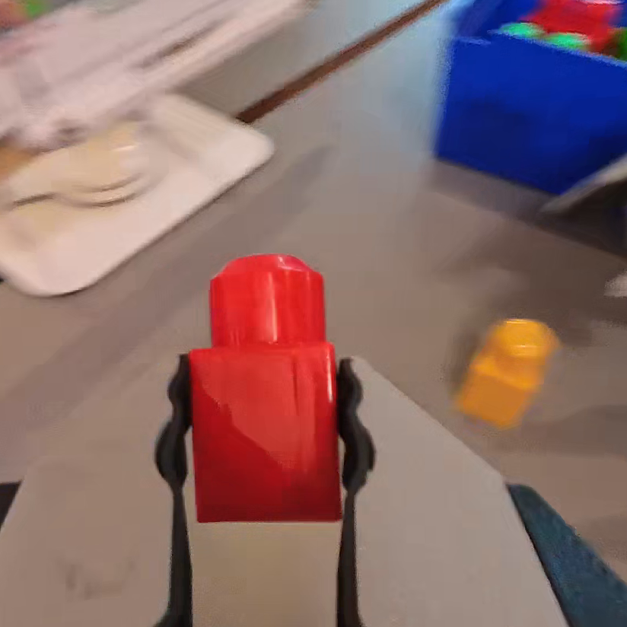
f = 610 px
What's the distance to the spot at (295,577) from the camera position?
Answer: 27.7 centimetres
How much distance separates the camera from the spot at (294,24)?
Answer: 67.1 centimetres
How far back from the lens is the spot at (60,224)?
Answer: 43.8 centimetres
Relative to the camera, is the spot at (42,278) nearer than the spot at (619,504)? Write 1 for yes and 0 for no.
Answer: 0
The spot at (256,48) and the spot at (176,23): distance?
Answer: 29.9 centimetres
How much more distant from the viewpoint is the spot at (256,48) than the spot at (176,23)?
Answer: 28.3 centimetres
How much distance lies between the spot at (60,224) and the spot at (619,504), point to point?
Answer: 39.4 centimetres
